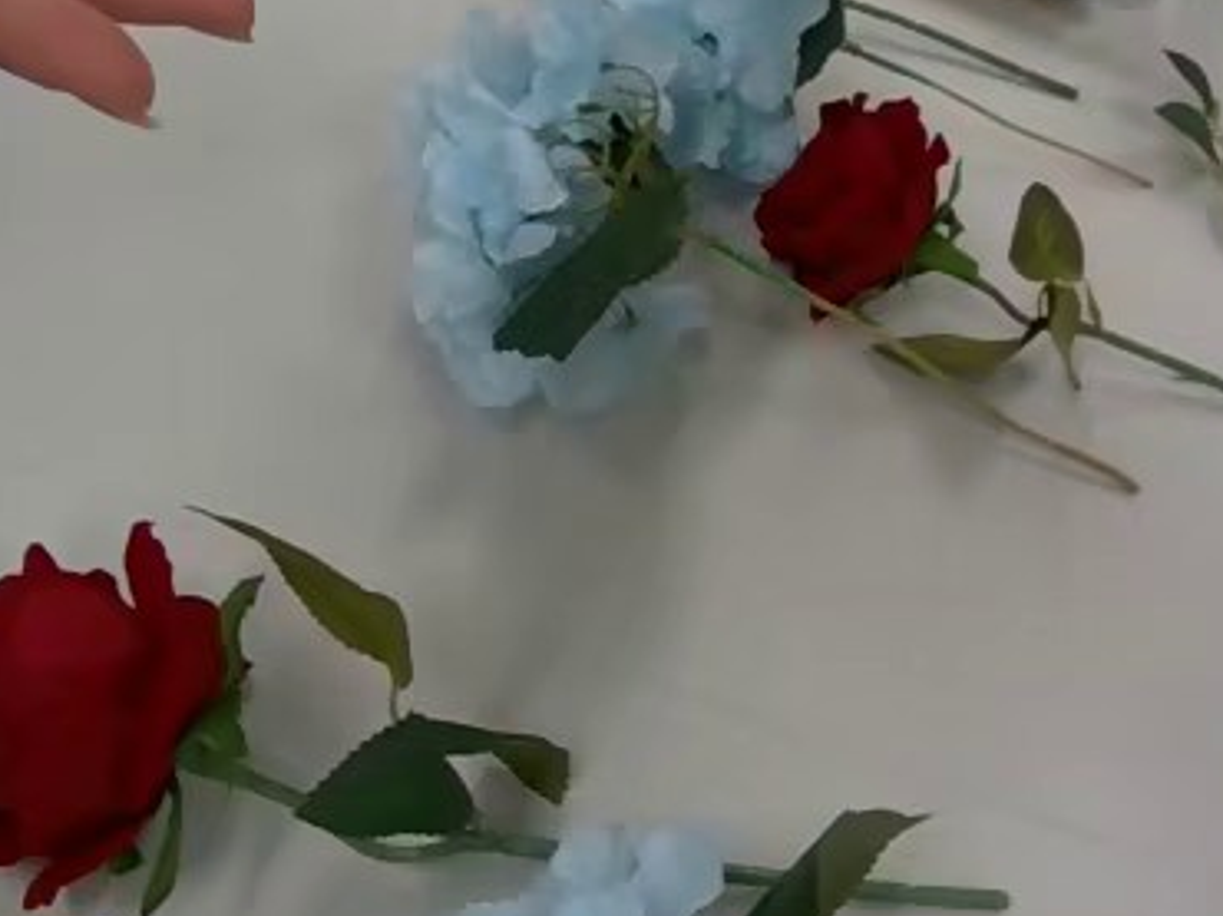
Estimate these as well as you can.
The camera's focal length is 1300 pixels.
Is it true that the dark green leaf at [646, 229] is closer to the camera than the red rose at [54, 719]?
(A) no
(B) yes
A
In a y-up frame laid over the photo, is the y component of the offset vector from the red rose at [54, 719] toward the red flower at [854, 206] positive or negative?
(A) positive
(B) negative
A
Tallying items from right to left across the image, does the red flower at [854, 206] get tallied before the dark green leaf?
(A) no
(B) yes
B
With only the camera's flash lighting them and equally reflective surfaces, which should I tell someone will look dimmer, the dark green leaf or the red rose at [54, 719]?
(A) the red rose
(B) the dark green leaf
B
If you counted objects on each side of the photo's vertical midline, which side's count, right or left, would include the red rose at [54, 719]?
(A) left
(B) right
A
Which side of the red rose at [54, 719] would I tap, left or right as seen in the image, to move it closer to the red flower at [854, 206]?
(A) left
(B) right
A
